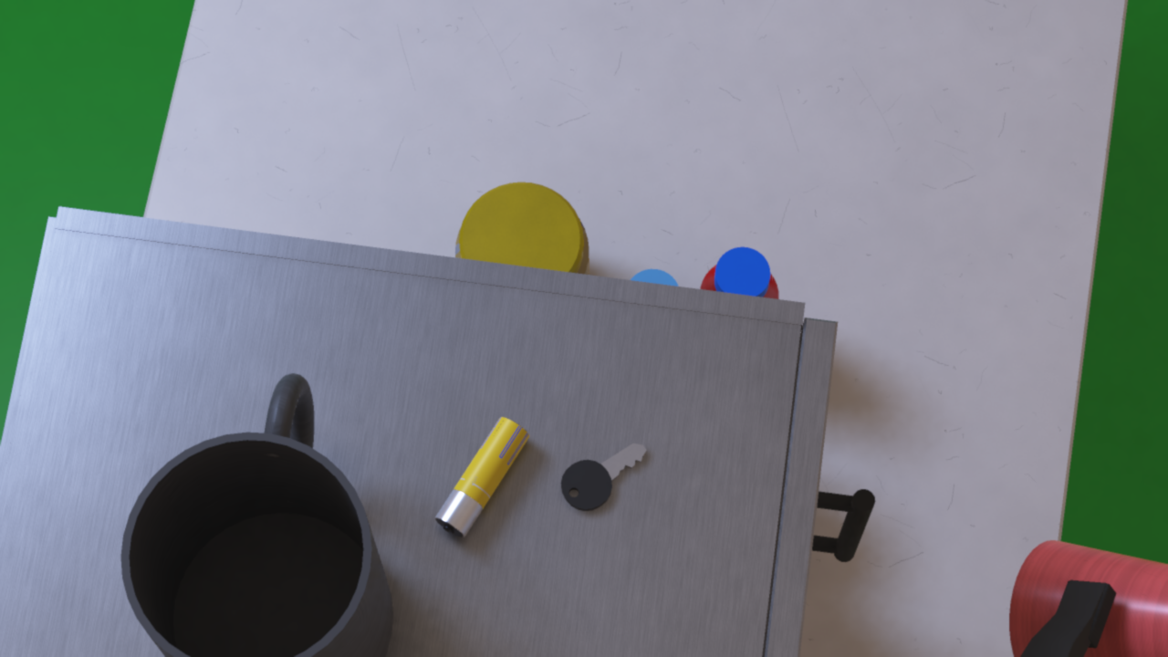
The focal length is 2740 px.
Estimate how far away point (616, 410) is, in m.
1.125
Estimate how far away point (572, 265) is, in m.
1.509
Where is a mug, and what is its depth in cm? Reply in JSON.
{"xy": [257, 547], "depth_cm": 110.3}
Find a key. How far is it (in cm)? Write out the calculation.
Pixel: (597, 477)
Edge pixels: (568, 503), (621, 450)
Apparent size = sqrt((621 - 568)^2 + (503 - 450)^2) = 75 px
True size: about 3.0 cm
Depth = focal length * true size / apparent size = 2740 * 3.0 / 75 = 109.6 cm
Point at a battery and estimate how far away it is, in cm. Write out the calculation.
Pixel: (482, 477)
Edge pixels: (447, 531), (517, 423)
Apparent size = sqrt((517 - 447)^2 + (531 - 423)^2) = 129 px
True size: about 5.2 cm
Depth = focal length * true size / apparent size = 2740 * 5.2 / 129 = 110.4 cm
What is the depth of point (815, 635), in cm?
154.9
